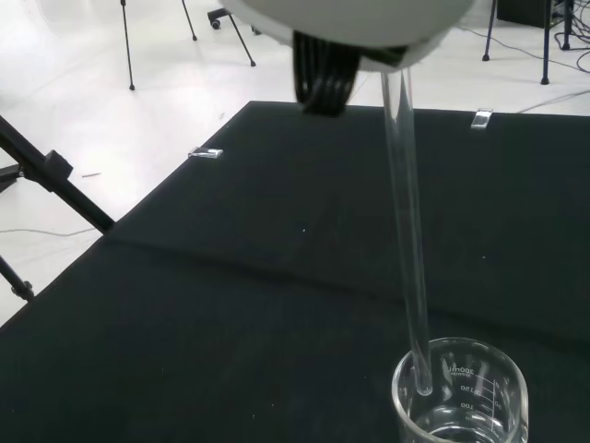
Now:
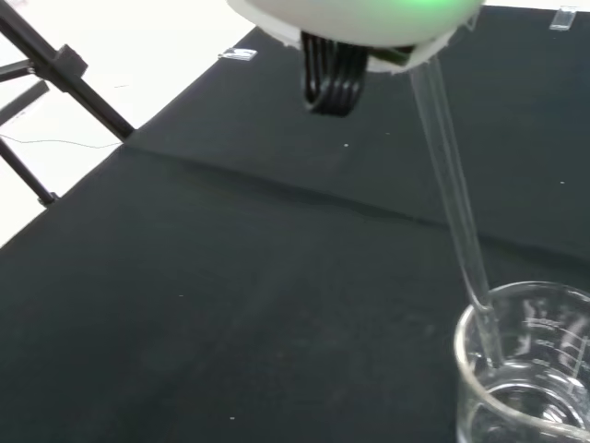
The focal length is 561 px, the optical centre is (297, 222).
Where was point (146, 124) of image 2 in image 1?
[124, 216]
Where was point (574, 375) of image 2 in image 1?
[492, 414]
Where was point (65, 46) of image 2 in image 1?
[53, 152]
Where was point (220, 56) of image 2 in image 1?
[190, 155]
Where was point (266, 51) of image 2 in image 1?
[232, 148]
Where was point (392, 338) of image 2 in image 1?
[348, 396]
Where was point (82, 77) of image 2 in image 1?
[68, 179]
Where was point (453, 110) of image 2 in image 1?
[393, 198]
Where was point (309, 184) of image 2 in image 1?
[273, 265]
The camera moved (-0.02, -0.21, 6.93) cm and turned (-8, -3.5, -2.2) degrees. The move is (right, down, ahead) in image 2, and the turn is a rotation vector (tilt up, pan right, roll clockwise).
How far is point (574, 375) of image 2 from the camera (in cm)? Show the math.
In image 1: (492, 414)
Lens distortion: small
Corrected for the turn = (492, 414) rotated by (8, 3.5, 2.2) degrees = (517, 341)
Shift in x = 517 - 574 = -57 px
Pixels from centre = 517 - 297 = 220 px
Depth = (focal length × move right - pixels from centre × move ahead) / shift = (561 × (-0.02) - 220 × 6.93) / (-57) = (-11.22 - 1524.6) / (-57) = -1535.82 / (-57) = 26.9 cm
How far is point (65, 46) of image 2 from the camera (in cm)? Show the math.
In image 1: (53, 152)
Lens distortion: small
Corrected for the turn = (53, 152) rotated by (8, 3.5, 2.2) degrees = (91, 64)
Shift in x = 91 - 65 = 26 px
Pixels from centre = 91 - 297 = -206 px
Depth = (focal length × move right - pixels from centre × move ahead) / shift = (561 × (-0.02) - (-206) × 6.93) / 26 = (-11.22 - (-1427.58)) / 26 = 1416.36 / 26 = 54.5 cm
